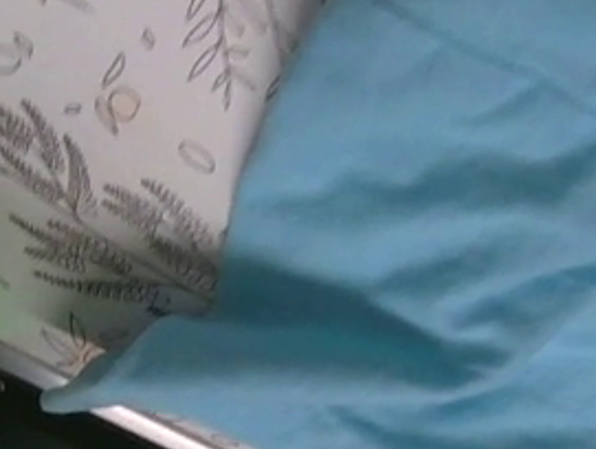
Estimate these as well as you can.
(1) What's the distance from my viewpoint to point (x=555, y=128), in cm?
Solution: 15.8 centimeters
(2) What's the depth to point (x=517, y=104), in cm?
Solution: 15.6 centimeters
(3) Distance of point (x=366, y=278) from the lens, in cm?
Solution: 17.6 centimeters
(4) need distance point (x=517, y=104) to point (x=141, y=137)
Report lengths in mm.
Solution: 70 millimeters
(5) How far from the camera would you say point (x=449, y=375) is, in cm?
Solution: 18.0 centimeters
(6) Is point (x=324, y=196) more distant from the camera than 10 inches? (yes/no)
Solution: no
